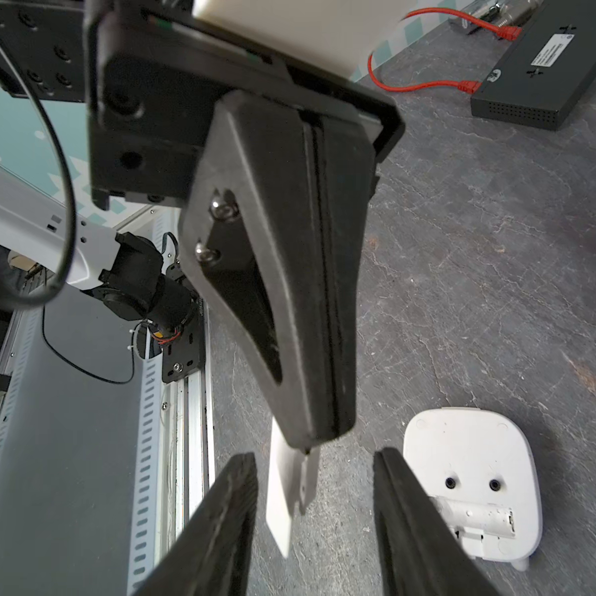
the small white cover plate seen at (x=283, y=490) alignment move from the tool axis: left 1.0 centimetres and down 0.6 centimetres
